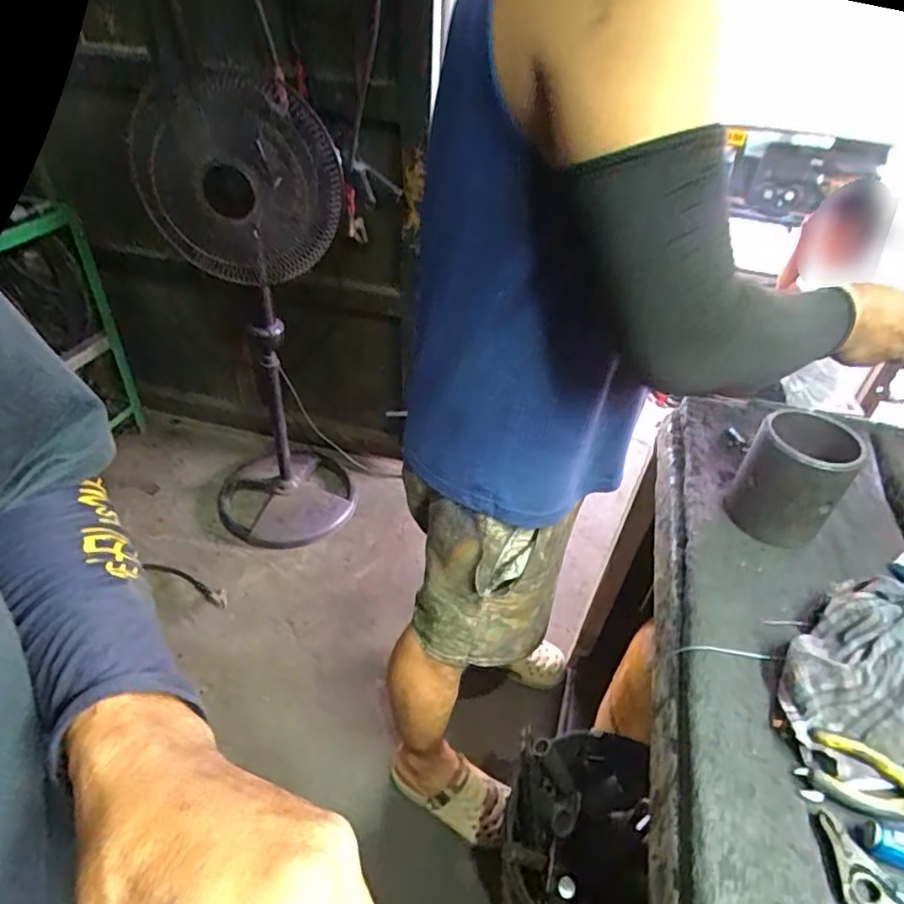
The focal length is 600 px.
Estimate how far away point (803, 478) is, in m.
0.663
